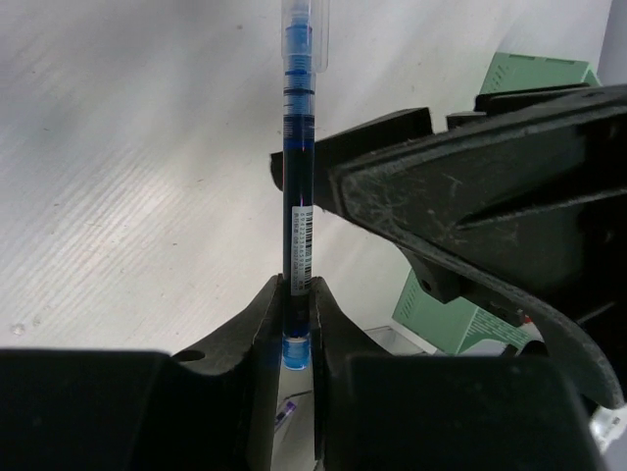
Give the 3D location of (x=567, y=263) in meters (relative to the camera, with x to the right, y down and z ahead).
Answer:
(0.076, 0.007, 0.114)

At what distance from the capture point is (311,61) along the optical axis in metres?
0.113

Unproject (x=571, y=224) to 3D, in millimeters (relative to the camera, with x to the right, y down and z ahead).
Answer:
(75, -5, 110)

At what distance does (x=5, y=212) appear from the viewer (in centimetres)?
16.3

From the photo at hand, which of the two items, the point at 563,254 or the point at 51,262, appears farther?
the point at 51,262

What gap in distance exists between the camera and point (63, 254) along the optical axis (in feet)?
0.610

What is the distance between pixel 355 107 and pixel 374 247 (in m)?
0.152

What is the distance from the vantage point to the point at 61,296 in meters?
0.193

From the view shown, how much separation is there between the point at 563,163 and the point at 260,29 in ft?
0.566

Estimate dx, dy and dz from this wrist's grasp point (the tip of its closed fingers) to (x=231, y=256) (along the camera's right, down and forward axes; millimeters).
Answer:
(-50, -6, 113)

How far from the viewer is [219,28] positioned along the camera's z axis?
0.194 m

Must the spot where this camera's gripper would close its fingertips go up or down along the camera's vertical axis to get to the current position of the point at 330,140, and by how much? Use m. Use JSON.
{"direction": "up", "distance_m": 0.057}

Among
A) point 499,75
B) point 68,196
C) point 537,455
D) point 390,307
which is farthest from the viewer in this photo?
point 390,307

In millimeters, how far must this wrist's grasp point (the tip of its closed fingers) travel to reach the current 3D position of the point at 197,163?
107

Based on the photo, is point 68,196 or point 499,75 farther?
point 499,75

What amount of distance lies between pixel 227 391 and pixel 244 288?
234mm

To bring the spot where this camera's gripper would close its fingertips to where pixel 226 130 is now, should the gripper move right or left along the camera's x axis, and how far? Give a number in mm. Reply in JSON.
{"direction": "left", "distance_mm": 44}

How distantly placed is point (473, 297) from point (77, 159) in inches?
7.94

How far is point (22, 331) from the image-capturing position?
187mm

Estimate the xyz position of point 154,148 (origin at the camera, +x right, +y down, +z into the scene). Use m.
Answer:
(-0.082, -0.047, 0.196)

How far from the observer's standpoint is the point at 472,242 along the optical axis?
102 mm

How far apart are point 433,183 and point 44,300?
0.635 feet

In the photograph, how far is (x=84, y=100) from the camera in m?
0.166

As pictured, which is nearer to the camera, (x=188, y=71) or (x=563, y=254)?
(x=563, y=254)

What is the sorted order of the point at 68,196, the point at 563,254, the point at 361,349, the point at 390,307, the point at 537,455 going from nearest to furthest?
the point at 537,455, the point at 361,349, the point at 563,254, the point at 68,196, the point at 390,307

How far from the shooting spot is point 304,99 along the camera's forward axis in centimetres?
11.4

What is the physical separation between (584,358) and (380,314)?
0.348m
